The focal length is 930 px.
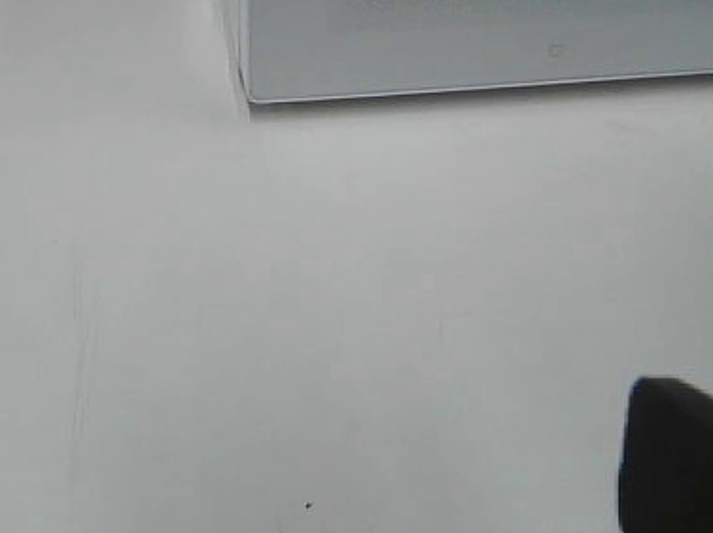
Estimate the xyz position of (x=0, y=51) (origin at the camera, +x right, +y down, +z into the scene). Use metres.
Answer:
(-0.218, -0.132, 0.553)

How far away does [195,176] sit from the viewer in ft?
1.639

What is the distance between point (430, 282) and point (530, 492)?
0.113m

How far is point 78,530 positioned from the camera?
14.58 inches

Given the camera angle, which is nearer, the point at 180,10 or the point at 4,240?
the point at 4,240

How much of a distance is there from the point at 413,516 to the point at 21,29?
1.272ft

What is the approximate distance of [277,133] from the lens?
0.525 meters

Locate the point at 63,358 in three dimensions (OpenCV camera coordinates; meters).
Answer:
(-0.134, 0.042, 0.420)

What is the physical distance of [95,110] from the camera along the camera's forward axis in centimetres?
52.6

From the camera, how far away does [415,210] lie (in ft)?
1.627

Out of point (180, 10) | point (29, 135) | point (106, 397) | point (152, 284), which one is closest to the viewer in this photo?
point (106, 397)

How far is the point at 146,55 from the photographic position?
56.1cm

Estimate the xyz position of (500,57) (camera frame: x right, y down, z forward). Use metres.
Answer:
(0.080, -0.118, 0.533)

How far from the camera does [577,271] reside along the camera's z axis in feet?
1.570

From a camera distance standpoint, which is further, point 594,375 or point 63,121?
point 63,121

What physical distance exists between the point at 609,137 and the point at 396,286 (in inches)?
6.67

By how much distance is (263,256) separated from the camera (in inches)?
18.44

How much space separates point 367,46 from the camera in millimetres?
506

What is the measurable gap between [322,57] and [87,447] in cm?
24.0

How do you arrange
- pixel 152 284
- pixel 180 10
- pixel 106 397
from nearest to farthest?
pixel 106 397 < pixel 152 284 < pixel 180 10

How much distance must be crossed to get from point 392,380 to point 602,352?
0.100 metres

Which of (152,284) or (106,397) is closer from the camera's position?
(106,397)

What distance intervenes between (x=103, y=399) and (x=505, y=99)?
0.296 meters
